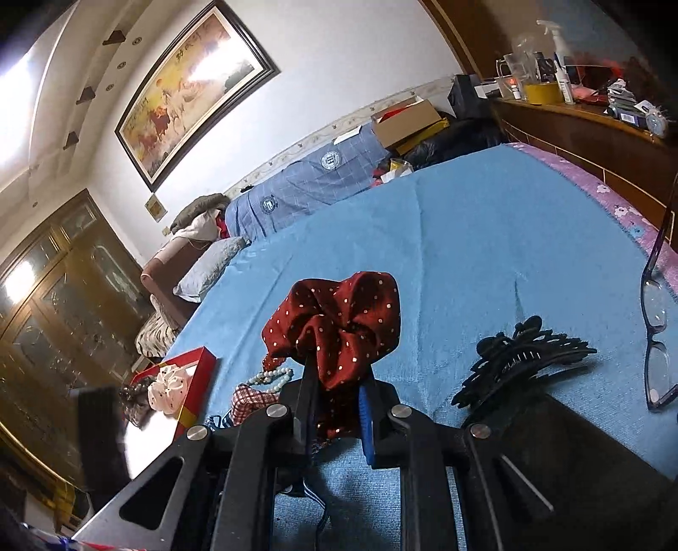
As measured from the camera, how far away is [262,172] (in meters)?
1.92

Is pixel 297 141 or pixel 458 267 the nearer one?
pixel 458 267

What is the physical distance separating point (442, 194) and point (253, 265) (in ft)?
1.55

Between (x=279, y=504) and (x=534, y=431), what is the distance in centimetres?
19.9

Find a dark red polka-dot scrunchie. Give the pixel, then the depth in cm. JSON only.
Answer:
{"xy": [339, 314], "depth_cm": 10.6}

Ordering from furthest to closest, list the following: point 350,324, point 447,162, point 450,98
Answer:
point 450,98 > point 447,162 > point 350,324

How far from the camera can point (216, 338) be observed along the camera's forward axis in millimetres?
442

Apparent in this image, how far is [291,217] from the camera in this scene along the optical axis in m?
1.74

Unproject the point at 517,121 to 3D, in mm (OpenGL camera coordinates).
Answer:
(641, 596, -587)

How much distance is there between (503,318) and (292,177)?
1.76 m

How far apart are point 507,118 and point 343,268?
0.98 metres

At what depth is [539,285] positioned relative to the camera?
187 millimetres

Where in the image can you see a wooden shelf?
(593, 119)

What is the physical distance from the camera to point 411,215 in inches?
16.22

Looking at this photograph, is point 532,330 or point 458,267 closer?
point 532,330

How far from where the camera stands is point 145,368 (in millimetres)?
2628

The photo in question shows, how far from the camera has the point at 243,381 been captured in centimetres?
30.9

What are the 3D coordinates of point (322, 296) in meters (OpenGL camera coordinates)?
(-0.005, -0.002, -0.110)

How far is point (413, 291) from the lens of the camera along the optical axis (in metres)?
0.28
